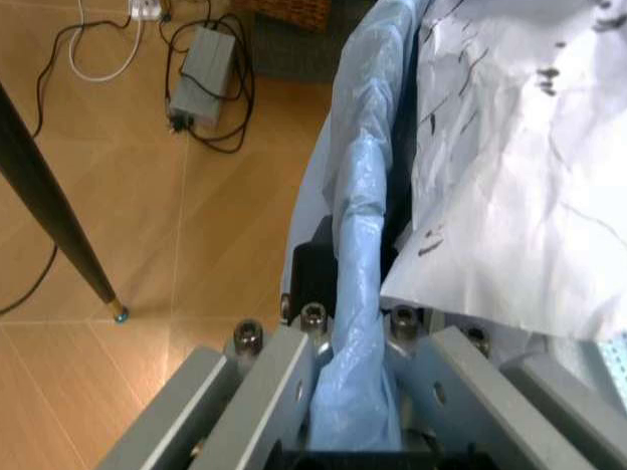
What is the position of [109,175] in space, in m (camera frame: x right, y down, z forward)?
(-0.568, -0.124, 0.900)

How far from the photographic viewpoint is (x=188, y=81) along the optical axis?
37.61 inches

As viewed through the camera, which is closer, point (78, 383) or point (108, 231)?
point (78, 383)

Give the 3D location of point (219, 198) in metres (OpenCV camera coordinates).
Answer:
(-0.265, -0.077, 0.921)

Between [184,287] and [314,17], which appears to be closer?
[184,287]

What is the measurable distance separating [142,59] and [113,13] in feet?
0.594

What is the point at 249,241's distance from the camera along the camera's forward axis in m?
0.897

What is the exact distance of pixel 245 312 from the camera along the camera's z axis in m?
0.837

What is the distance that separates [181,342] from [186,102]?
0.507 m

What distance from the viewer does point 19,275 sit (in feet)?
2.611

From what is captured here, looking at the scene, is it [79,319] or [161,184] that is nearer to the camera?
[79,319]

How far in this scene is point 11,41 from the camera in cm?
98.6

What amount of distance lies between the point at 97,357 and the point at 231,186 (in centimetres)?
45.6

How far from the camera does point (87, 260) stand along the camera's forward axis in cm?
58.3

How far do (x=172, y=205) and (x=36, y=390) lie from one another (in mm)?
434

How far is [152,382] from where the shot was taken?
2.511 ft

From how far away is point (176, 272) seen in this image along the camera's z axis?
2.780 feet
